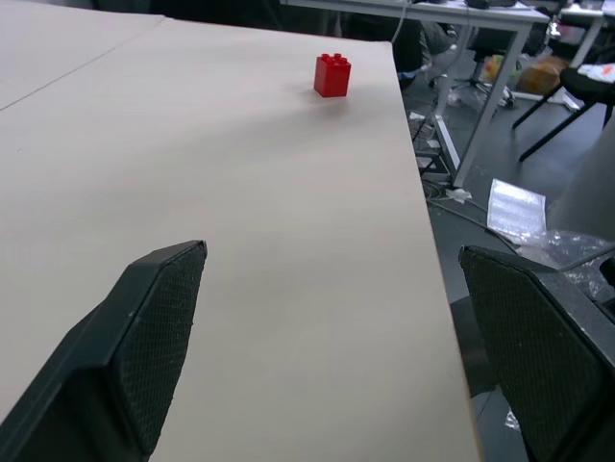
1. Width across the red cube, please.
Close to 3.8cm.
